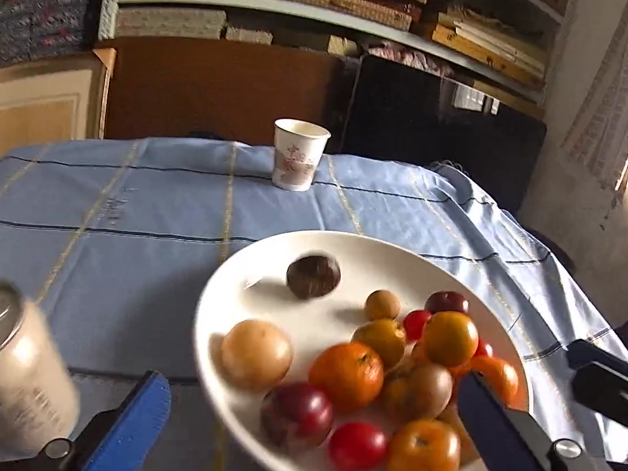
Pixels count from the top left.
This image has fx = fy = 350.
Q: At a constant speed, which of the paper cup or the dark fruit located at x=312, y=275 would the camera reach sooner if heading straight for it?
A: the dark fruit
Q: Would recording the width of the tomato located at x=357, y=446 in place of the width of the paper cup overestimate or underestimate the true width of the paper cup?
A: underestimate
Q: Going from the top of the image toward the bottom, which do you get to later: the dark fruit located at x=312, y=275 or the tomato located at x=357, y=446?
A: the tomato
